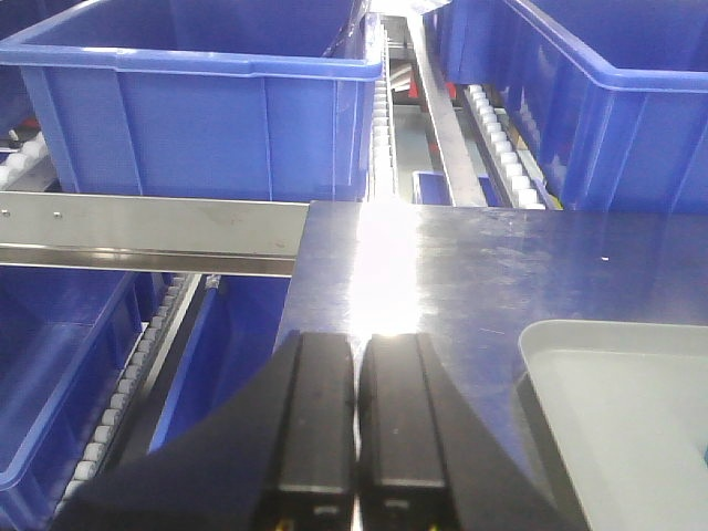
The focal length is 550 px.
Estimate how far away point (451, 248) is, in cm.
46.7
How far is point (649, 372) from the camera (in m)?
0.328
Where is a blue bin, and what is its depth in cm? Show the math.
Position in the image: (185, 99)
Endpoints: (32, 100), (372, 100)
Size in pixels = 372 − 32 = 340 px
Real size ≈ 31.9 cm
Distance from the camera = focal length × real size ÷ size in pixels = 550 × 31.9 ÷ 340 = 51.6 cm
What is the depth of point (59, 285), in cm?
114.8
